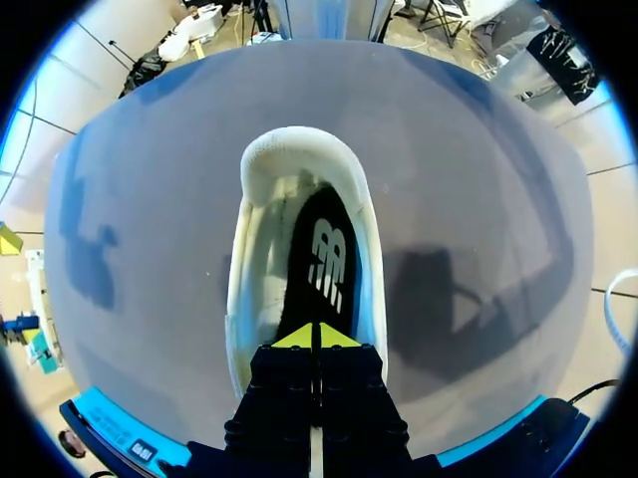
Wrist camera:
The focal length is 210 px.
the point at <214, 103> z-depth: 18.3 centimeters
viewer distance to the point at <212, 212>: 18.2 centimeters
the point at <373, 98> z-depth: 18.0 centimeters
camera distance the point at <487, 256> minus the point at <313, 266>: 4.7 centimeters
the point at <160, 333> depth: 18.3 centimeters
